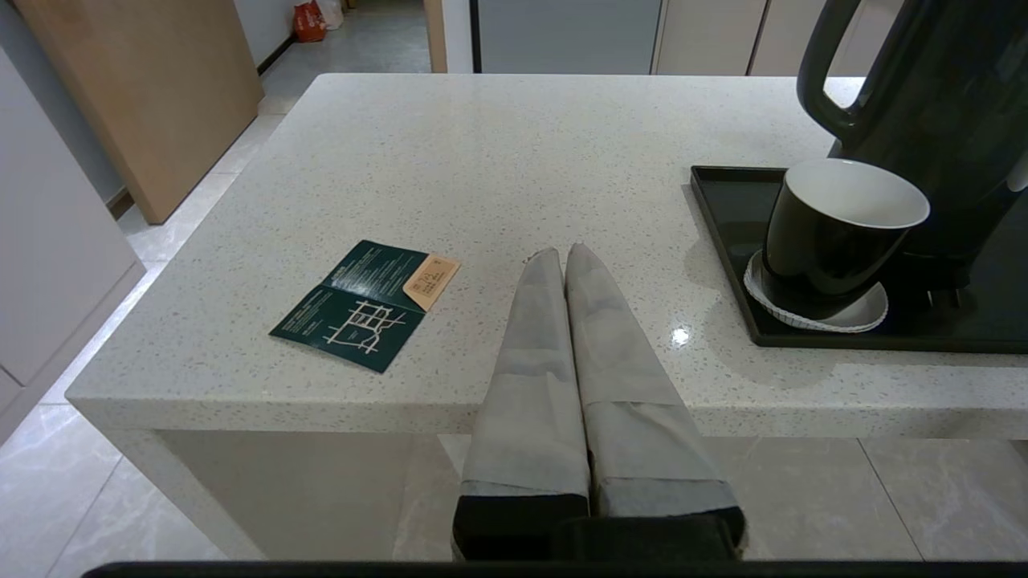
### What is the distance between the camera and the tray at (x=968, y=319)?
396 millimetres

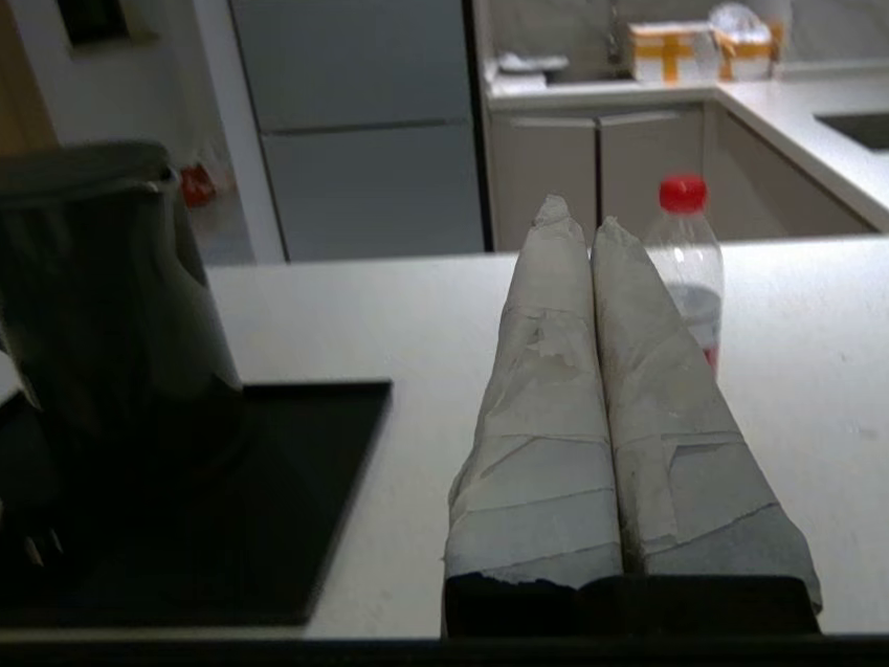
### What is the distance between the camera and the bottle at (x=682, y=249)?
453 millimetres

